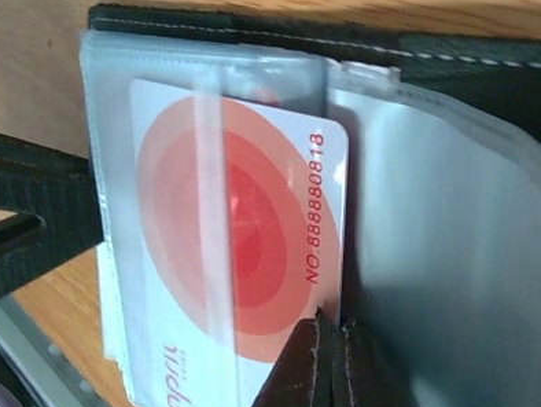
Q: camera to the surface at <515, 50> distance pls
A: ~2.7 in
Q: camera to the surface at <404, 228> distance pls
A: ~3.3 in
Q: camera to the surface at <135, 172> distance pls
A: ~4.7 in
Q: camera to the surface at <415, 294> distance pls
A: ~3.4 in
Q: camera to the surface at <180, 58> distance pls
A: ~4.0 in
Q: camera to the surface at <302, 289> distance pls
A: ~3.8 in
